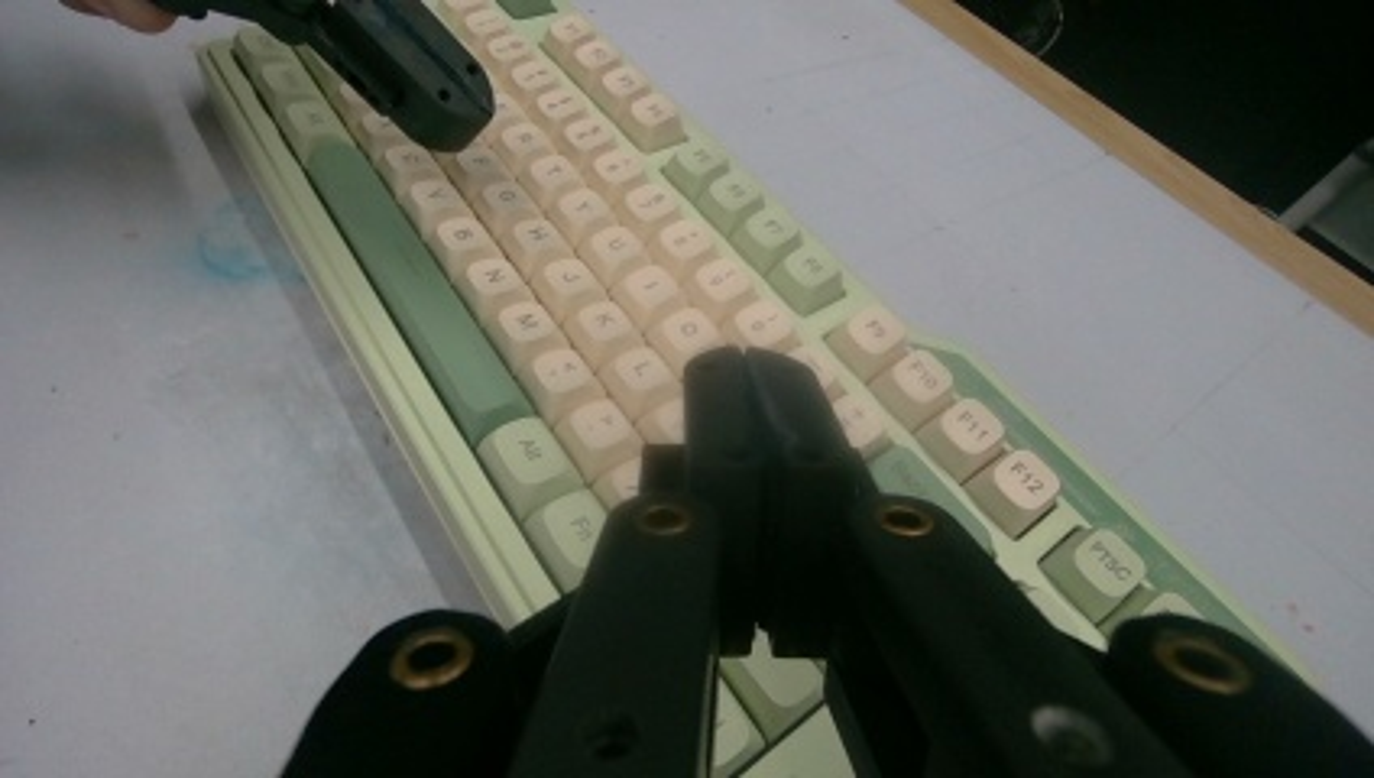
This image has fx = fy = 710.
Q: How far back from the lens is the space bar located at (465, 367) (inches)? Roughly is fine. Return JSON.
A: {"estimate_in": 7}
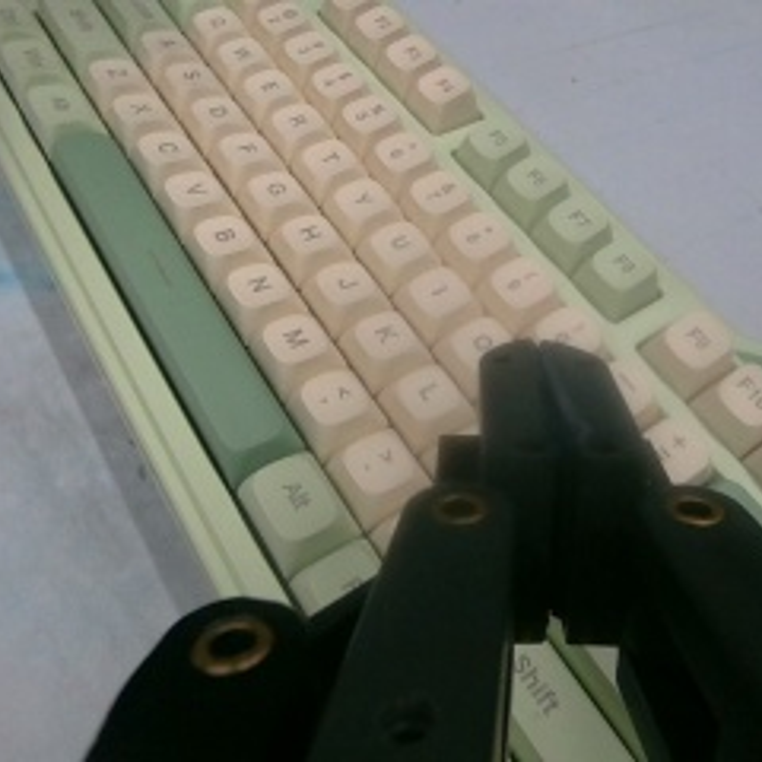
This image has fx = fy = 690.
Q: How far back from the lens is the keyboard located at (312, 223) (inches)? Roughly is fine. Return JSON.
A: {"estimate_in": 7}
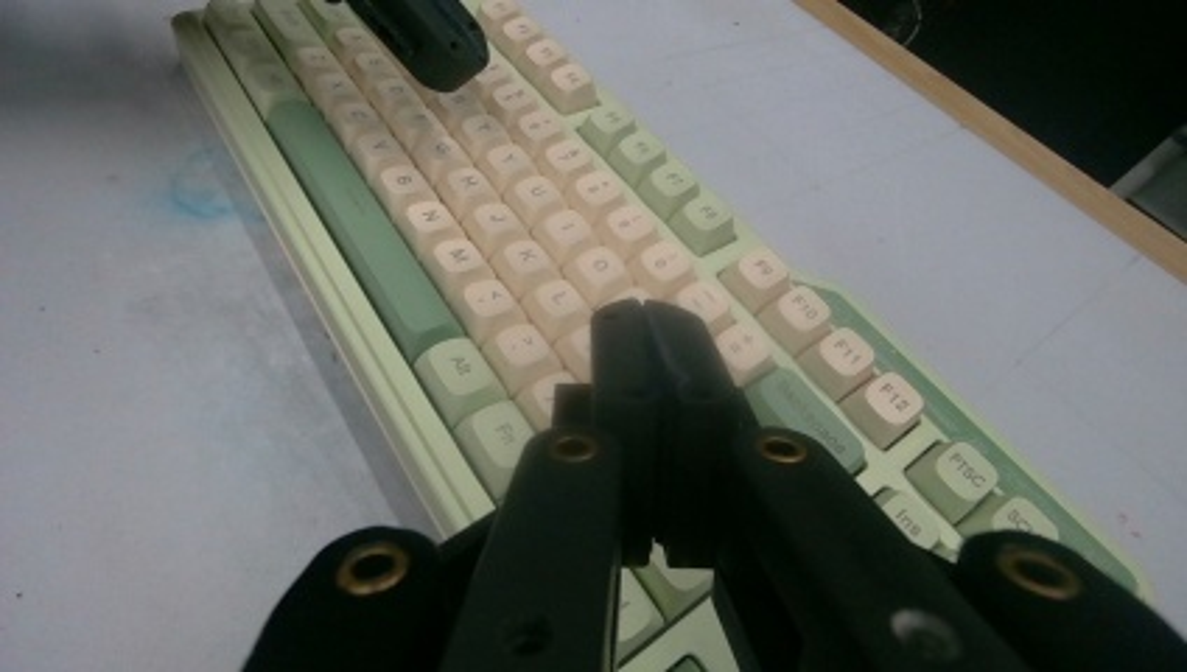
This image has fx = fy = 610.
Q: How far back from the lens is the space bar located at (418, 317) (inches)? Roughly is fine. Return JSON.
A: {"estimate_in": 7}
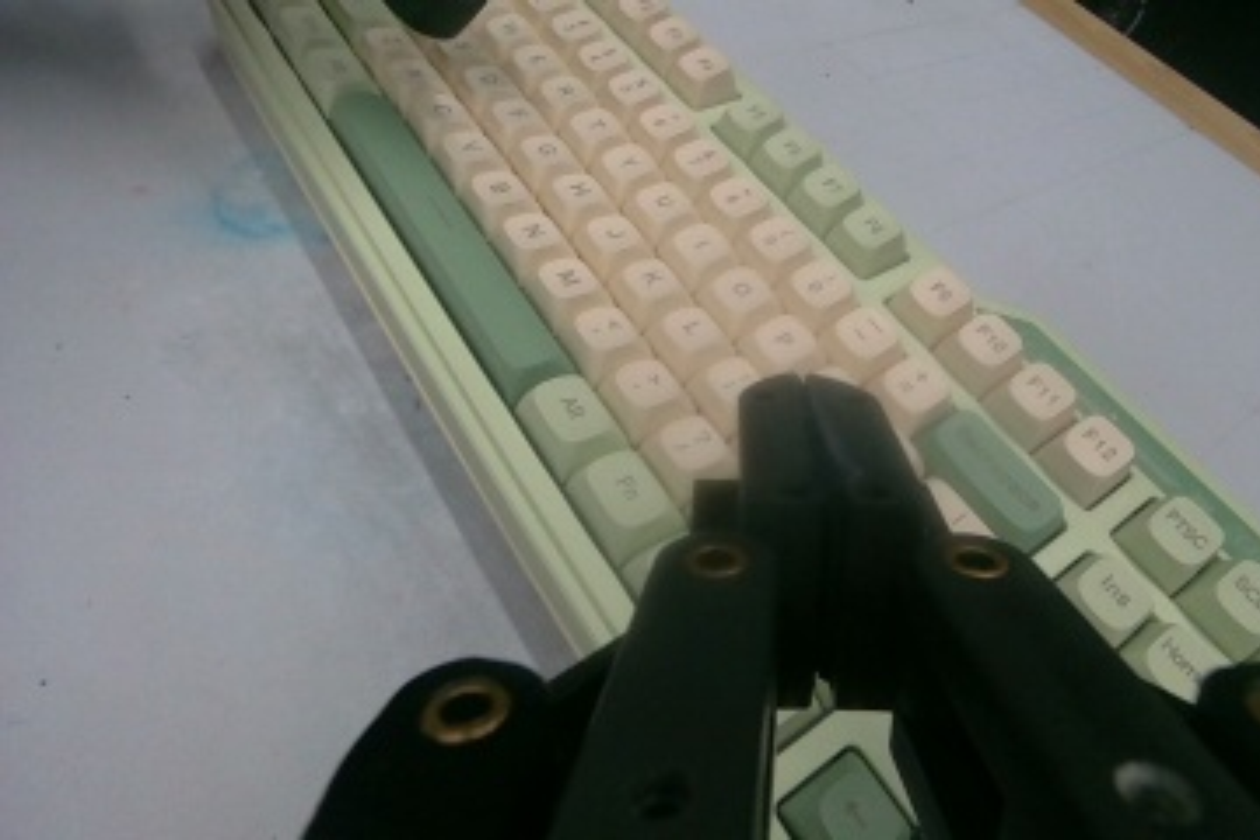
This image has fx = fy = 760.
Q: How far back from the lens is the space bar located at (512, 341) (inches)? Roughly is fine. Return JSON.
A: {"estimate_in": 7}
